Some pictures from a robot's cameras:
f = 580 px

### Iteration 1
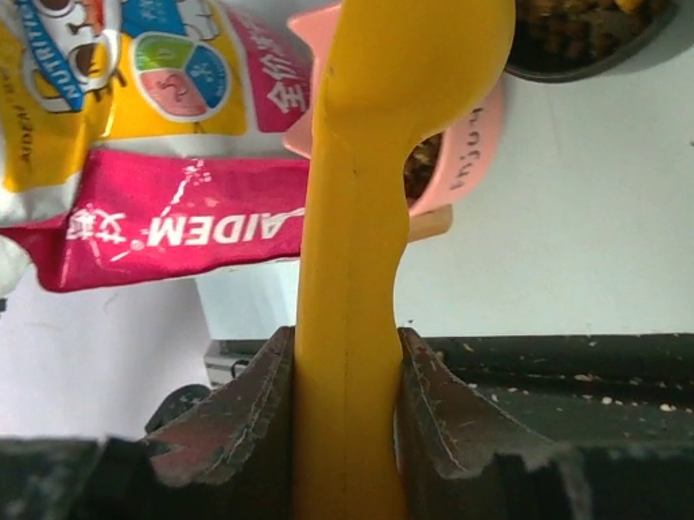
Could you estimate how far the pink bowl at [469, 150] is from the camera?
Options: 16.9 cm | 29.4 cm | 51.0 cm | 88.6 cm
29.4 cm

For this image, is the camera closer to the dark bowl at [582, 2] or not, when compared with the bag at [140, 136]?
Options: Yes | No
Yes

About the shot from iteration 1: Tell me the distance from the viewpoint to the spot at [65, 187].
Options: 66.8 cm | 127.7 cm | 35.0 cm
35.0 cm


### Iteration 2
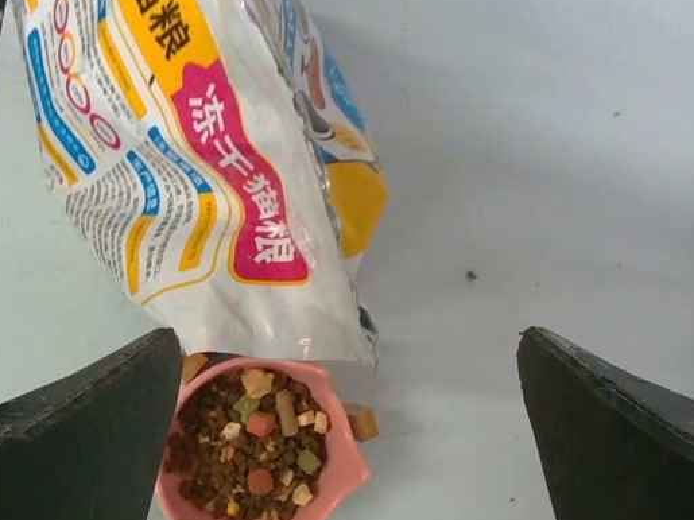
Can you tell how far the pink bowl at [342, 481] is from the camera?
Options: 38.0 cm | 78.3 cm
38.0 cm

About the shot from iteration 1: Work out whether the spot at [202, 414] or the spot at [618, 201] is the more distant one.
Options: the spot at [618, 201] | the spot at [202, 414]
the spot at [618, 201]

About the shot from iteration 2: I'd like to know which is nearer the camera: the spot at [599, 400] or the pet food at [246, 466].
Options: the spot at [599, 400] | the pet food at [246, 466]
the spot at [599, 400]

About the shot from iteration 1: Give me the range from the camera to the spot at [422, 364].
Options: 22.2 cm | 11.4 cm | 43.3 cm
11.4 cm

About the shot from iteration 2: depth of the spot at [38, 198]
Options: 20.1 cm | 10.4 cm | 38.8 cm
38.8 cm

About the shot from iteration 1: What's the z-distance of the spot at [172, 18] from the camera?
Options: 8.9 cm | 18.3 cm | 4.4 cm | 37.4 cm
37.4 cm

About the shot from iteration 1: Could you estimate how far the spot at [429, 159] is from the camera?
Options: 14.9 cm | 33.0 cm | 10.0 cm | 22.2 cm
33.0 cm

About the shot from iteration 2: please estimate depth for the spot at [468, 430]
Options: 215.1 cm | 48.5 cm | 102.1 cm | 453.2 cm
48.5 cm

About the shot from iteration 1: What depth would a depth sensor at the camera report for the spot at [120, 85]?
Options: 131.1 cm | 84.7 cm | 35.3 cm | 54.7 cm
35.3 cm

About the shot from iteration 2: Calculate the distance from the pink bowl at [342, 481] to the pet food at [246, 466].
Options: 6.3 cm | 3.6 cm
6.3 cm

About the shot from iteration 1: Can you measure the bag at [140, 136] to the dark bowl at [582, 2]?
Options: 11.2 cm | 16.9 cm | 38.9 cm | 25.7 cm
25.7 cm

